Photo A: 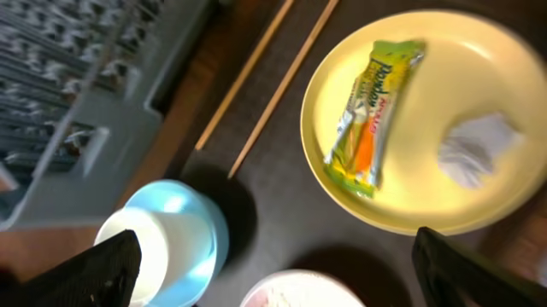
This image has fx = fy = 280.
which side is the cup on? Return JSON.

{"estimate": "left"}

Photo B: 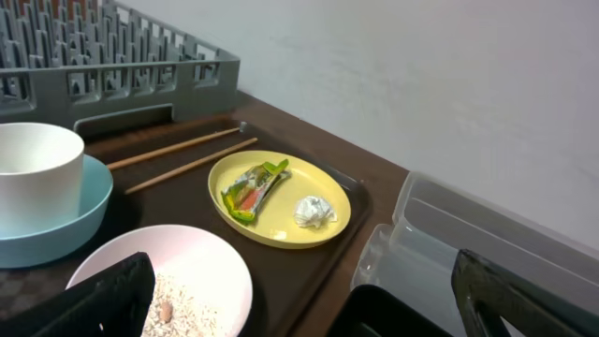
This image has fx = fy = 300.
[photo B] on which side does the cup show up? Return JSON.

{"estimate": "left"}

